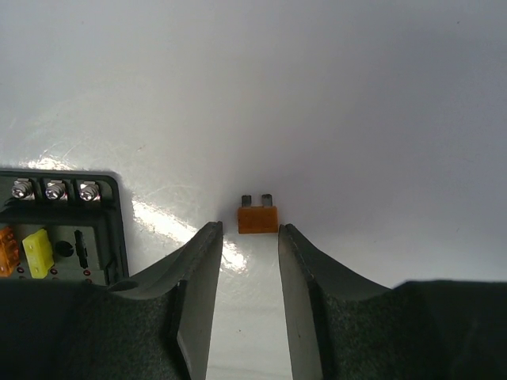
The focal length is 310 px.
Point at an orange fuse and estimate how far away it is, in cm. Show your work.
Location: (256, 219)
Edges: (238, 215), (277, 212)
Apparent span = sqrt((277 - 238)^2 + (215 - 212)^2) = 39 px
Actual span: about 1.8 cm
Distance = focal length * actual span / apparent span = 310 * 1.8 / 39 = 14.3 cm
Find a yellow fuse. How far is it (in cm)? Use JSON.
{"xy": [37, 248], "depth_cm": 12.8}
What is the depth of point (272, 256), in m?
0.161
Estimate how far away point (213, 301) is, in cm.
11.7
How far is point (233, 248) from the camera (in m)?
0.160
